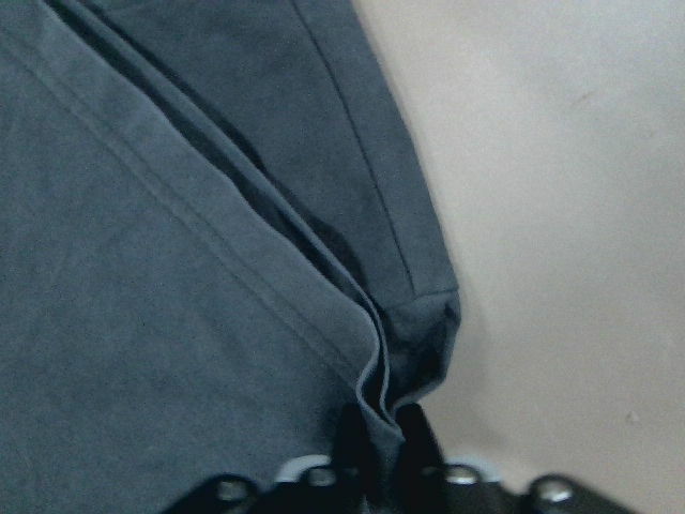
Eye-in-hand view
Q: how much further back is pixel <73, 301> compared to pixel <643, 324>
(Unit: mm) Roughly is fine.
A: 33mm.
Q: Let me know the depth of pixel <623, 381>. (Unit: mm) Roughly is fine.
A: 152mm.
Q: how far away is pixel <60, 229> from the camera in this shot
(Unit: mm) Roughly is fine.
A: 186mm.
Q: Say the depth of pixel <198, 469>. (Unit: mm) Roughly is fine.
A: 177mm.
Q: What's the distance to pixel <43, 412> from the camera position (mm)? Roughly is fine.
A: 187mm.
Q: How far into the scene is pixel <642, 166>, counting from the camera (mm)? Roughly is fine.
A: 154mm.
Q: What's the as-the-crow-flies distance from pixel <60, 229> to pixel <198, 469> (mm)? Roughly is fine.
A: 103mm.
